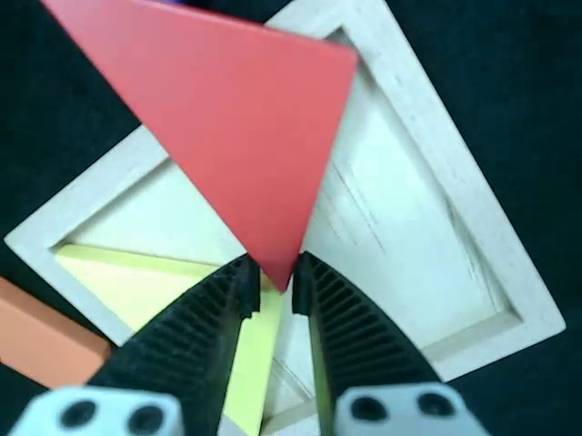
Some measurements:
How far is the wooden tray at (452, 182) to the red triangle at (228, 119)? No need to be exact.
6 centimeters.
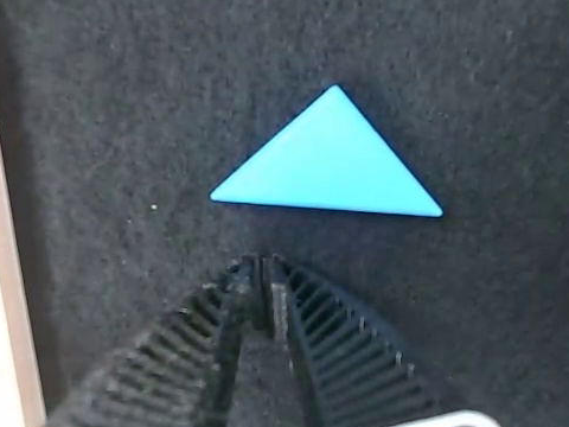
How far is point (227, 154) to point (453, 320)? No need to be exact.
6 centimeters.
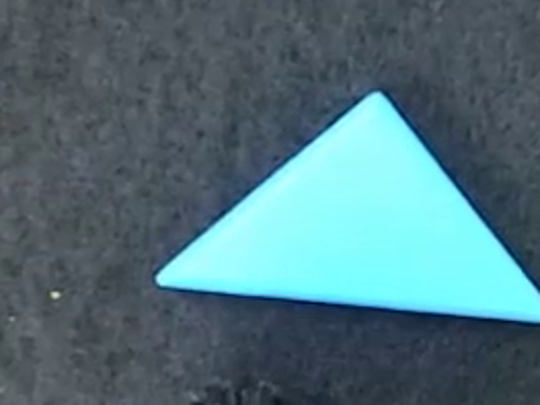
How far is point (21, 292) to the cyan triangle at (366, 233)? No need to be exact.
5 centimeters.
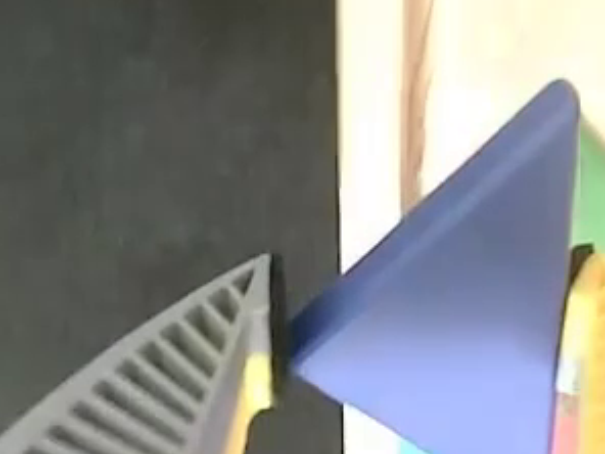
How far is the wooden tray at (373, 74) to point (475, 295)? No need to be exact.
5 centimeters.
